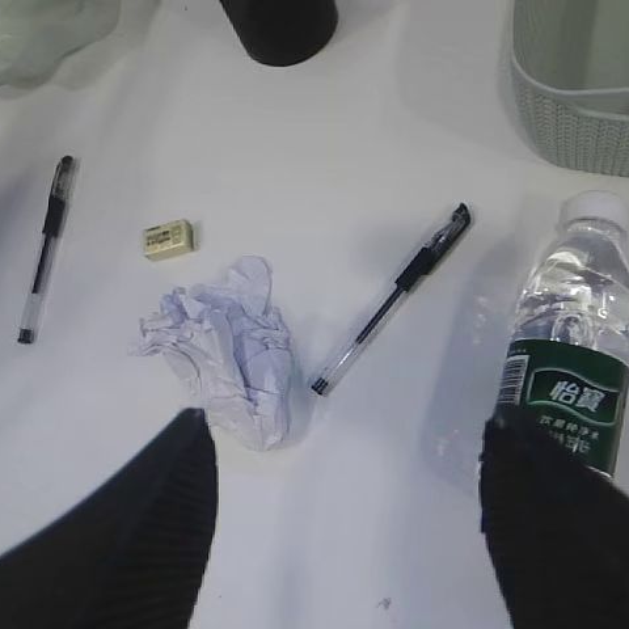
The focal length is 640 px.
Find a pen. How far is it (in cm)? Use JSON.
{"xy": [439, 245], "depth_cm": 40.1}
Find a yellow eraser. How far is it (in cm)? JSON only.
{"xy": [165, 241], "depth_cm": 45.0}
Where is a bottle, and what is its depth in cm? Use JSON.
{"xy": [573, 341], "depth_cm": 31.1}
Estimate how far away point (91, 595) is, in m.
0.07
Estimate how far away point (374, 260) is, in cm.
41.8
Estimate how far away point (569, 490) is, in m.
0.09
